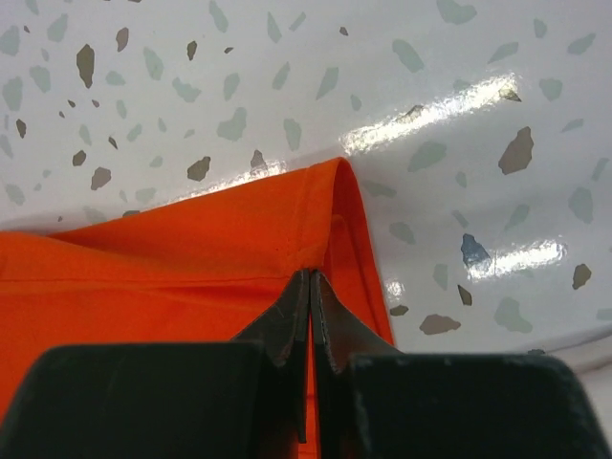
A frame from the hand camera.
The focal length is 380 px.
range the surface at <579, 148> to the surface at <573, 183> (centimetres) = 1.6
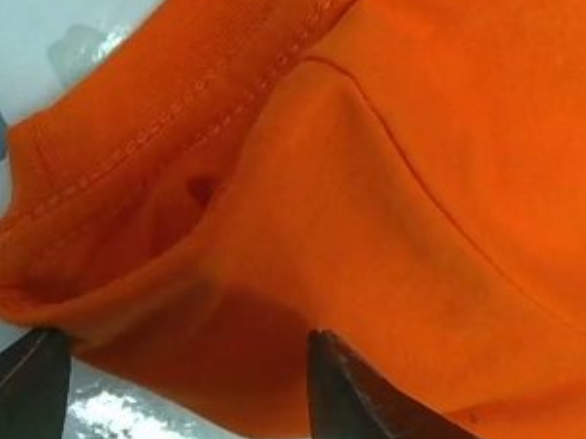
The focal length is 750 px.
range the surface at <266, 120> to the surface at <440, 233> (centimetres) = 4.5
